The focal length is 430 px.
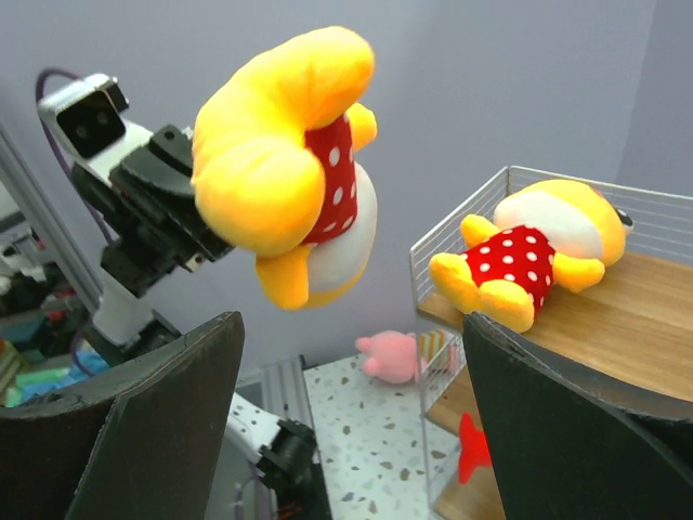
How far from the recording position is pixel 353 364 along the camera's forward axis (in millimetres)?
919

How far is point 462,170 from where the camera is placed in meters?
0.79

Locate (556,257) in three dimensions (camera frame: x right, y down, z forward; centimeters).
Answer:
(17.2, -0.8, 36.4)

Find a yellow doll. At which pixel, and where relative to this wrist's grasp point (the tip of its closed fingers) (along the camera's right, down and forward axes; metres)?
(531, 255), offset (0.149, -0.028, 0.208)

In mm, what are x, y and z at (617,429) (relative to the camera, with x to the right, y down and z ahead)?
(38, 24, 61)

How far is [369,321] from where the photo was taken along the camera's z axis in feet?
3.06

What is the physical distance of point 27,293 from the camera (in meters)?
1.34

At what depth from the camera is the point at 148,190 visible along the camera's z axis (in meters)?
0.31

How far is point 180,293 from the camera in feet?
2.60

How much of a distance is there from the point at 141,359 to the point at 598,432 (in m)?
0.09

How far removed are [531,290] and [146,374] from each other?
1.027 ft

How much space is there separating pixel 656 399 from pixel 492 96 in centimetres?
75.1

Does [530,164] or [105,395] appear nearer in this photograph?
[105,395]

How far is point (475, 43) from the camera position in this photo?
0.68m

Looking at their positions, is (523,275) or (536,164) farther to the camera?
(536,164)

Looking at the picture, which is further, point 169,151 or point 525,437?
point 169,151

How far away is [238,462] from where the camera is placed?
2.502 feet

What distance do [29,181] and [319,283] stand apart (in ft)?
2.00
